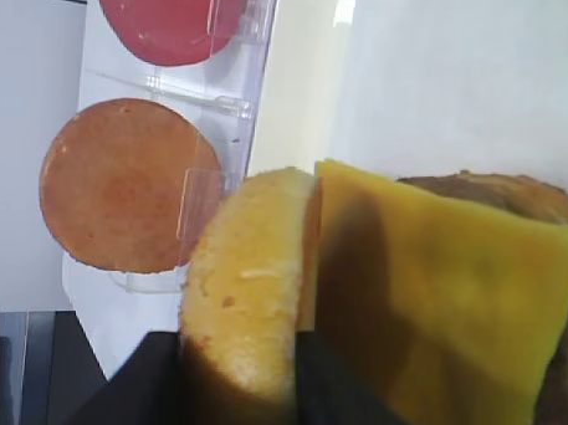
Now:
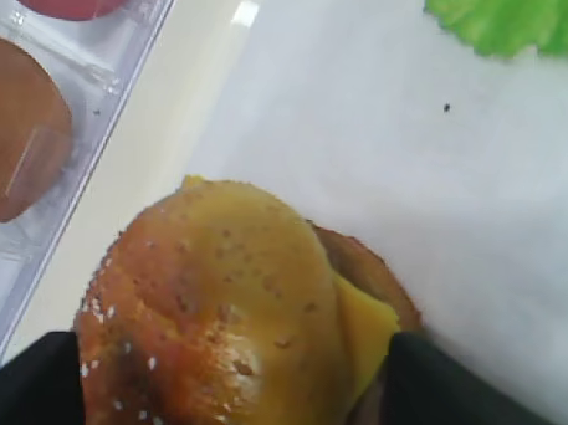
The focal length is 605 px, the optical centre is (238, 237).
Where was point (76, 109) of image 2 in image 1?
[218, 144]
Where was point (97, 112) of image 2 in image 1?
[236, 140]
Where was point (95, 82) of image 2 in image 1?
[228, 113]
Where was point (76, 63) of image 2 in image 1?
[208, 101]
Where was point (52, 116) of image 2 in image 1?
[199, 155]
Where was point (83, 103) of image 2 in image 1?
[223, 136]
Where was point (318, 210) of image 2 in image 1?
[476, 161]
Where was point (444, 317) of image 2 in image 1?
out of view
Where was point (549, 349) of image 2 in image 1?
out of view
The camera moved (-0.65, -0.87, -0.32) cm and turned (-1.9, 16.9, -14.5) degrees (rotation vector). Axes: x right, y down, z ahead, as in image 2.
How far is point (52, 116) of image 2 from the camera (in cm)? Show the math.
In image 1: (199, 155)
Lens distortion: small
With the camera's turn undone = (199, 155) rotated by (1.9, -16.9, 14.5) degrees = (39, 98)
Shift in y = 98 - 116 = -18 px
Pixels from centre = 98 - 237 = -139 px
Depth = (focal length * move down - pixels from centre * move ahead) / shift = (605 * (-0.87) - (-139) * (-0.32)) / (-18) = (-526.35 - 44.48) / (-18) = -570.83 / (-18) = 31.7 cm
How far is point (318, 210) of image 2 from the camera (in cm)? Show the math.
In image 1: (476, 161)
Lens distortion: small
With the camera's turn undone = (476, 161) rotated by (1.9, -16.9, 14.5) degrees = (301, 183)
Shift in y = 183 - 210 = -27 px
Pixels from centre = 183 - 237 = -54 px
Depth = (focal length * move down - pixels from centre * move ahead) / shift = (605 * (-0.87) - (-54) * (-0.32)) / (-27) = (-526.35 - 17.28) / (-27) = -543.63 / (-27) = 20.1 cm
